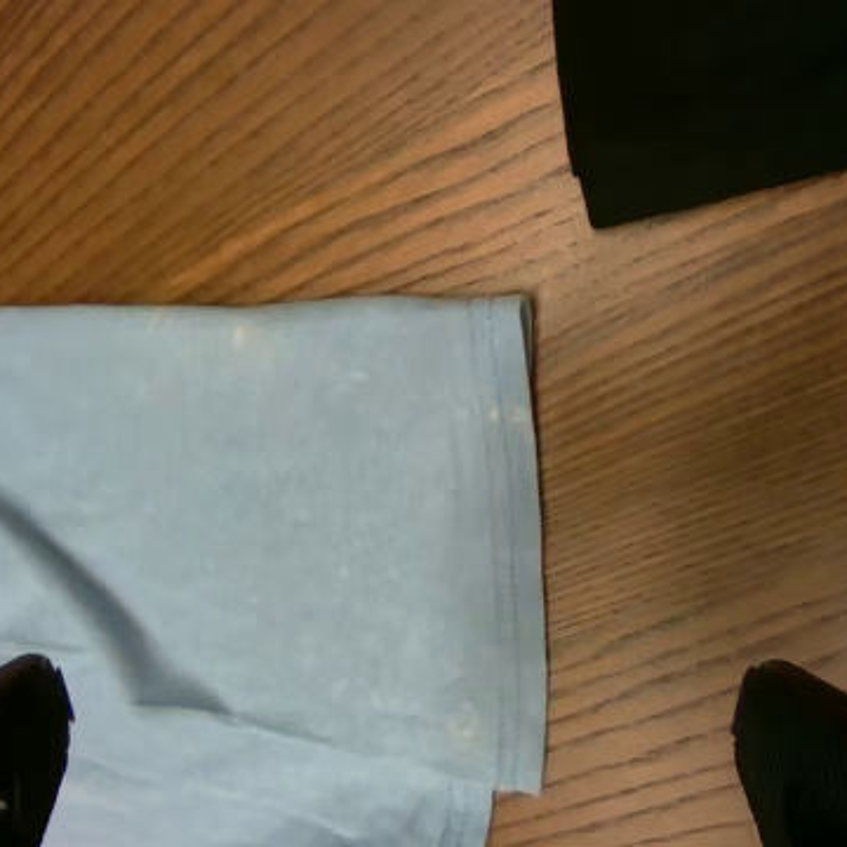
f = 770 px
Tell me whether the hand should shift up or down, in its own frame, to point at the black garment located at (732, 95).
up

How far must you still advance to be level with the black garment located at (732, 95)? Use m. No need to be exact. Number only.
0.14

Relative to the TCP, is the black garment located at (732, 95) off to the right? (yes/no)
Yes

